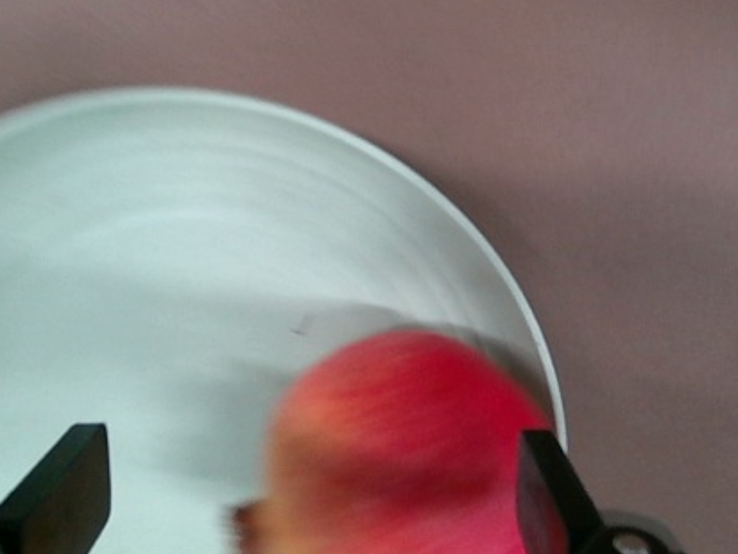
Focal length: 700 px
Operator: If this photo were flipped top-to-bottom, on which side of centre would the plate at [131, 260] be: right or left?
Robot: Left
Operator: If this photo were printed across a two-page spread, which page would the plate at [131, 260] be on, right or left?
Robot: Left
